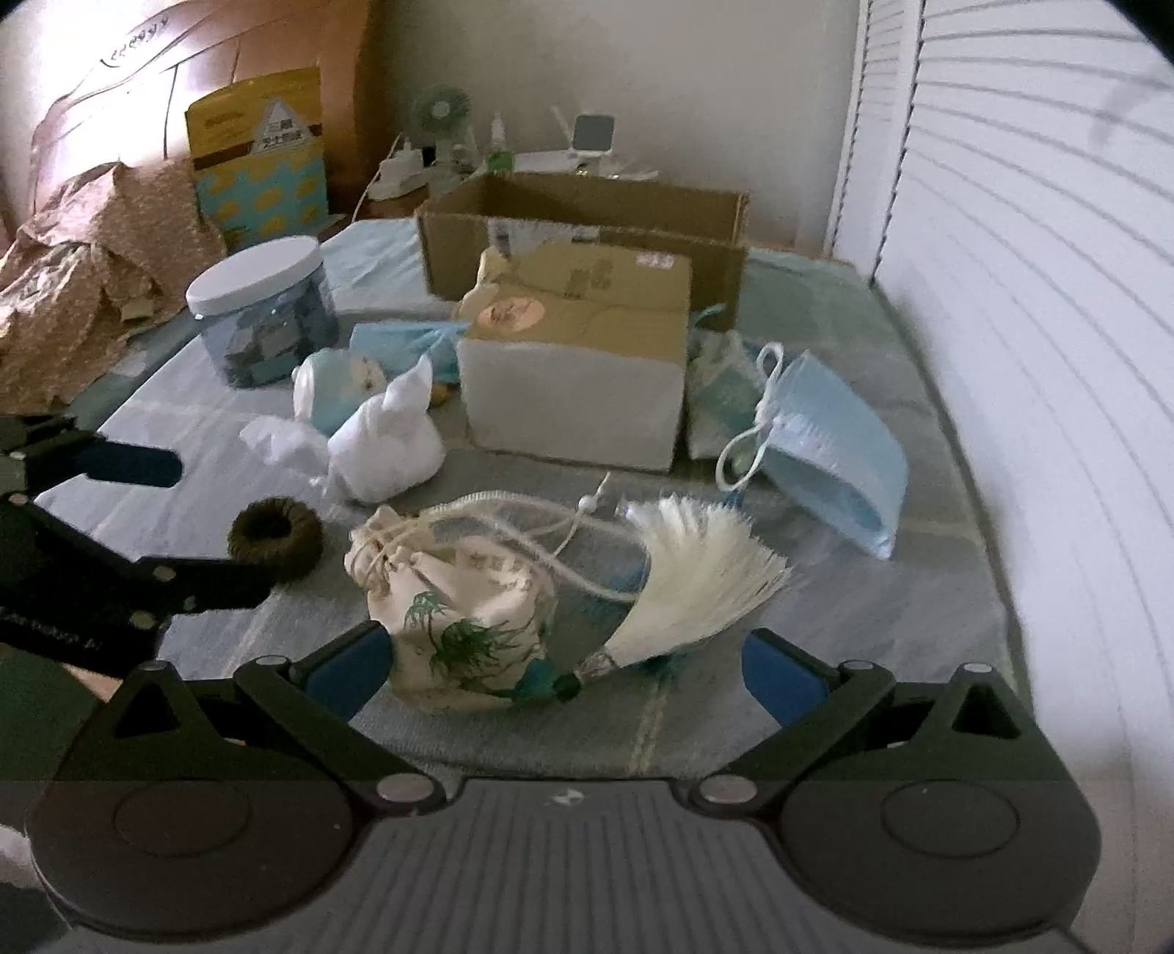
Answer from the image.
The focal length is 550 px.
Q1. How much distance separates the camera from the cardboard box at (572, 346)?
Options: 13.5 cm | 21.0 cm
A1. 21.0 cm

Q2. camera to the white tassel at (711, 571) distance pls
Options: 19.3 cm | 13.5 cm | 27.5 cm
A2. 19.3 cm

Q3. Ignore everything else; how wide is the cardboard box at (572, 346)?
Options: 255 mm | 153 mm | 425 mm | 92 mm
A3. 92 mm

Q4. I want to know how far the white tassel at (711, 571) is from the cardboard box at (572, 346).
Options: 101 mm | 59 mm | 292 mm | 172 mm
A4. 101 mm

